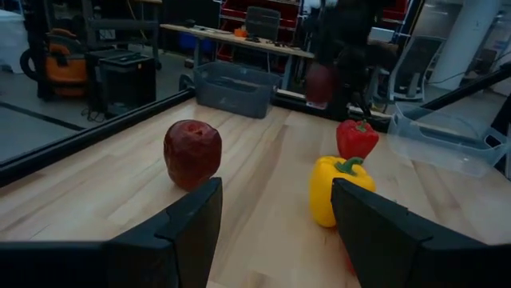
<question>What lateral offset do the fingertips have to make up to be aligned with the yellow pepper near column 332, row 167?</question>
<answer>0.076 meters to the right</answer>
<question>What forward advance puts the fingertips level with the red pepper near column 357, row 137?</question>
<answer>around 0.323 meters</answer>
<question>Is the target, the red pepper near column 357, row 137, left or right of where the fingers are?</question>
<answer>right</answer>
<question>Quick check: fingertips to the yellow pepper near column 332, row 167, along the approach axis, how far?</question>
<answer>around 0.177 meters</answer>
